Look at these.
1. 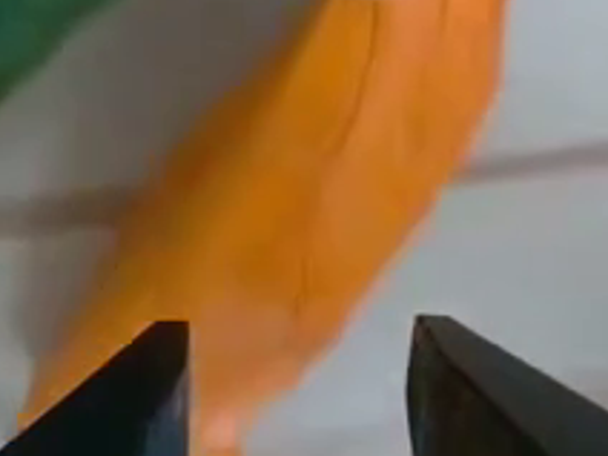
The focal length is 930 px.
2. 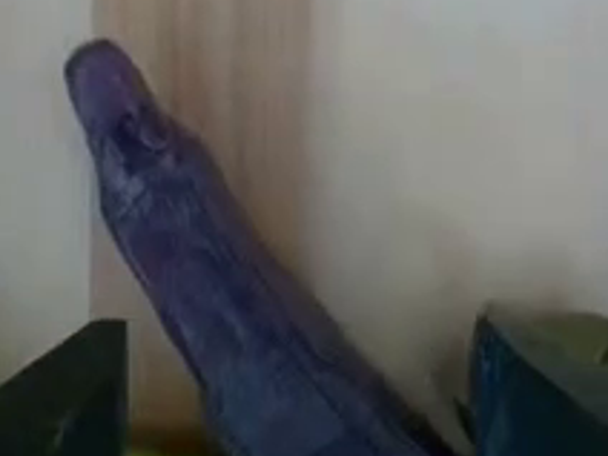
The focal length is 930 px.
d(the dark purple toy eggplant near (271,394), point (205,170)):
0.038 m
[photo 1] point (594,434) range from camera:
0.078 m
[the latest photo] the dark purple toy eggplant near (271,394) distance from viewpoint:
0.151 m
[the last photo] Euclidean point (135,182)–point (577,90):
0.080 m
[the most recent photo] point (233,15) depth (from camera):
0.159 m
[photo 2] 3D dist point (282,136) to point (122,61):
0.032 m
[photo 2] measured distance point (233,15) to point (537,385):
0.093 m
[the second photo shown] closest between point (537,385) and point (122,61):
Point (537,385)
